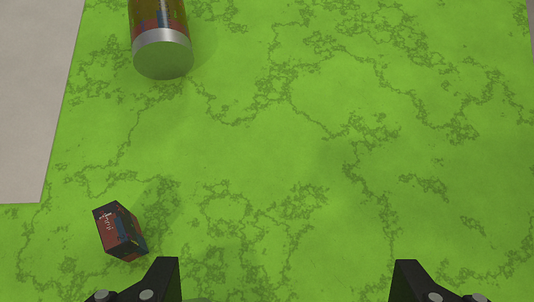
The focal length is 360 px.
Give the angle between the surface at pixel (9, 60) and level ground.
0°.

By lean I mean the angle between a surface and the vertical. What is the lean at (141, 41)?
59°.

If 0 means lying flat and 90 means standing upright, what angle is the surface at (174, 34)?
34°.

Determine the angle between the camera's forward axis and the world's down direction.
25°.

